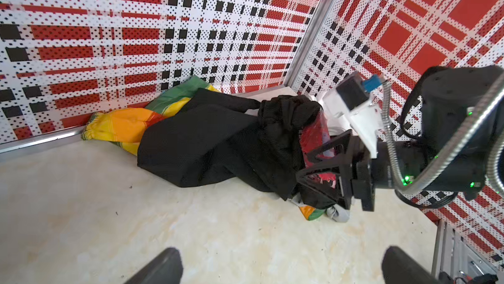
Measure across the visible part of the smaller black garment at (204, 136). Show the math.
Physical size: about 30.9 cm
Edge pixels: (146, 129), (300, 148)
Size in pixels = sqrt((300 - 146)^2 + (148 - 129)^2) = 155 px
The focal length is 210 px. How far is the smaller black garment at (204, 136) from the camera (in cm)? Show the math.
Distance = focal length * physical size / size in pixels = 210 * 30.9 / 155 = 41.9 cm
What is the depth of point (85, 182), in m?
0.359
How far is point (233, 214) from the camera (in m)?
0.429
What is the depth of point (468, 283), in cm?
42.3
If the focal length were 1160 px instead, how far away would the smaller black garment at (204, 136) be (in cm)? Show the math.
Distance = focal length * physical size / size in pixels = 1160 * 30.9 / 155 = 231.3 cm
